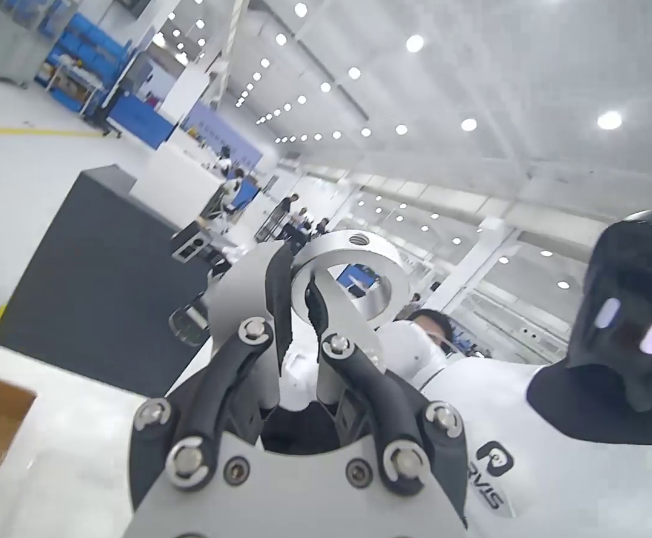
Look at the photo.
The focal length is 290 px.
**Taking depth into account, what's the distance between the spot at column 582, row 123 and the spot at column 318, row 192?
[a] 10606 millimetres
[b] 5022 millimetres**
b

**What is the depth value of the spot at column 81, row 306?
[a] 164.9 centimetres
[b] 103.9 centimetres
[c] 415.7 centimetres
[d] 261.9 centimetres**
b

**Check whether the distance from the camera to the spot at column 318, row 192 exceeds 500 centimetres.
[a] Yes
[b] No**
a

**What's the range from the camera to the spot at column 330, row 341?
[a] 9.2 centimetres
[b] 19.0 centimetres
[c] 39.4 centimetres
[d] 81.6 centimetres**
a

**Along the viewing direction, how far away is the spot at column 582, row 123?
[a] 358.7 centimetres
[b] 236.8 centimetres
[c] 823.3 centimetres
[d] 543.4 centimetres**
a

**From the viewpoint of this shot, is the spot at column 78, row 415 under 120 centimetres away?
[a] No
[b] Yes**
b

